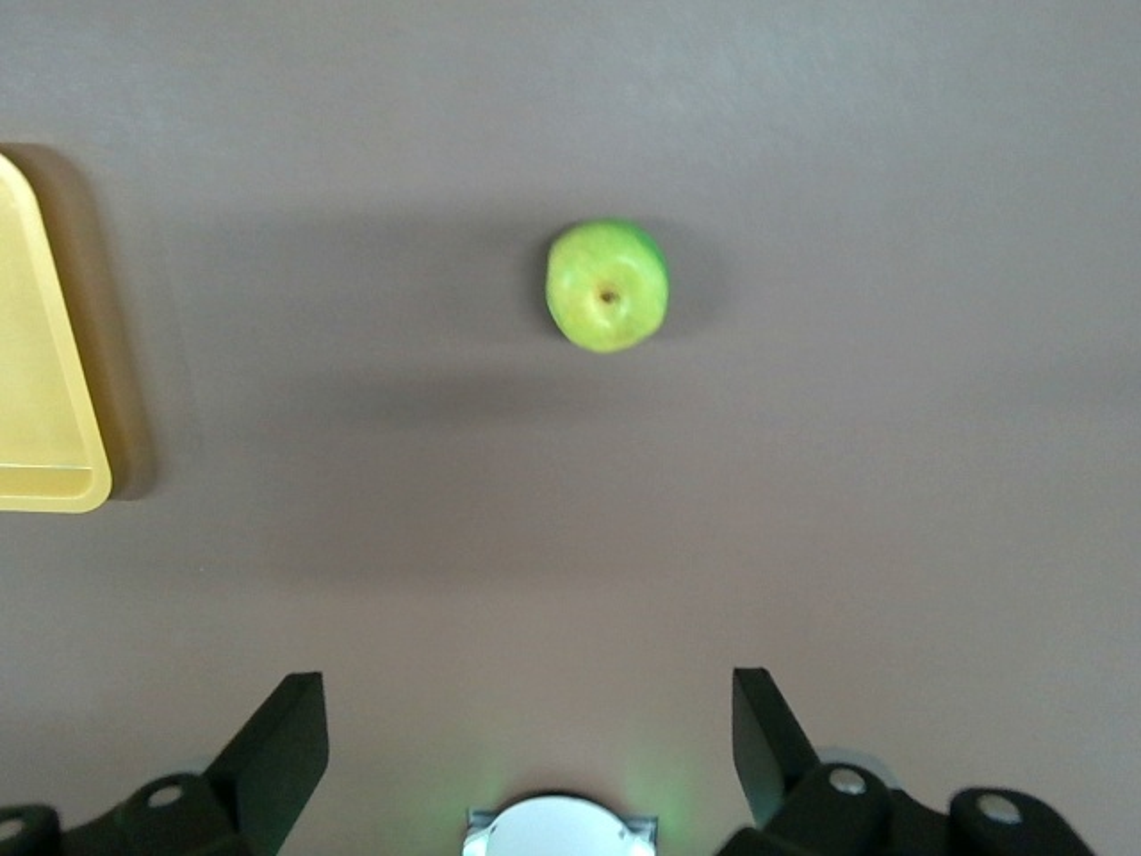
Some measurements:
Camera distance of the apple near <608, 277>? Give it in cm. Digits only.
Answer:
39.6
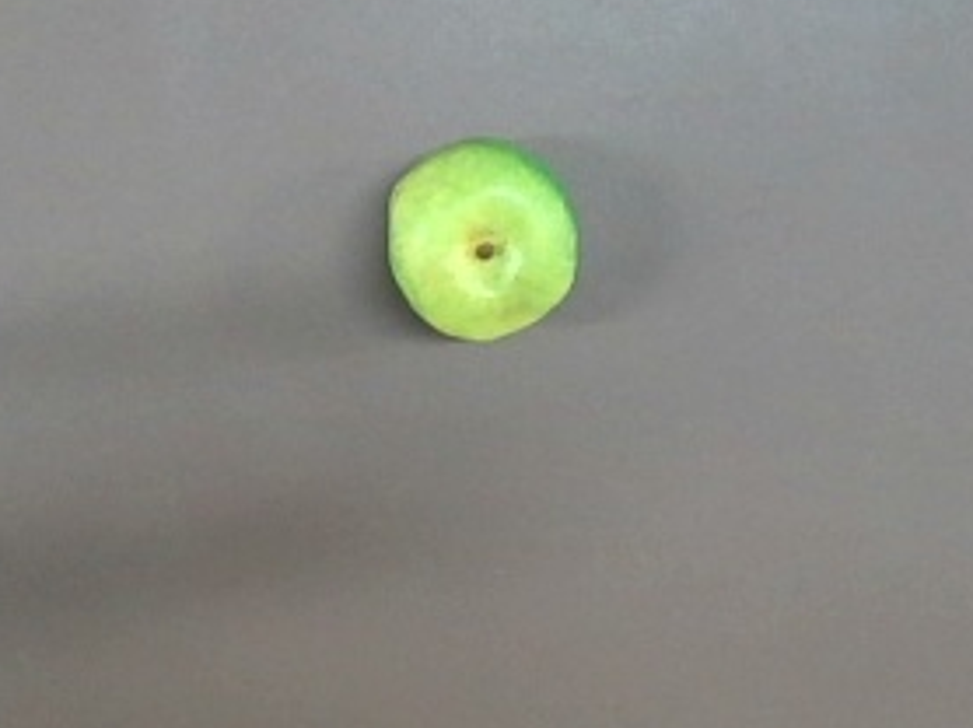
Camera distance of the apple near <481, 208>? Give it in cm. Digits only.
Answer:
51.4
